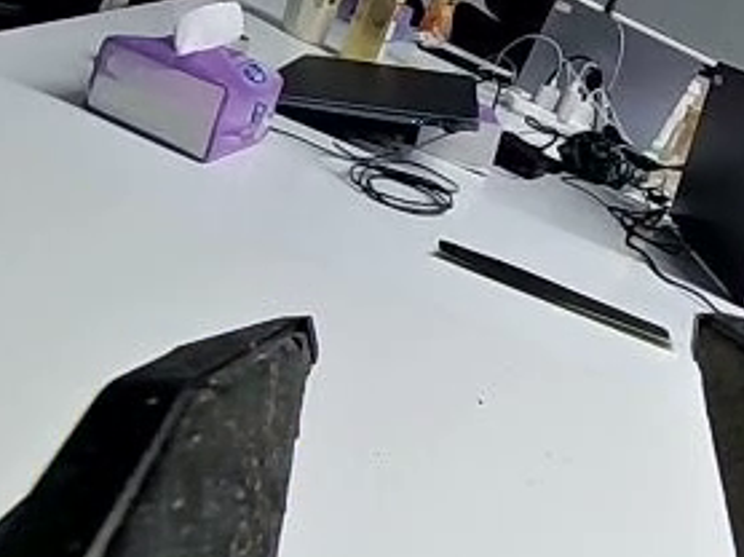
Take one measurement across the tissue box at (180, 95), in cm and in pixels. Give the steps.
Real size ≈ 6.4 cm
Edge pixels: (164, 140), (197, 52)
Apparent size = sqrt((197 - 164)^2 + (140 - 52)^2) = 94 px
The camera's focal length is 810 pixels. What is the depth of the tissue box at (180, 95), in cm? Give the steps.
Depth = focal length * real size / apparent size = 810 * 6.4 / 94 = 55.1 cm
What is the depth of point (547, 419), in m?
0.455
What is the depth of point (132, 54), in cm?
54.8
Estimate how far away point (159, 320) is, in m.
0.375
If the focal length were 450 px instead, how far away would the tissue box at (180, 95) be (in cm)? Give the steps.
Depth = focal length * real size / apparent size = 450 * 6.4 / 94 = 30.6 cm
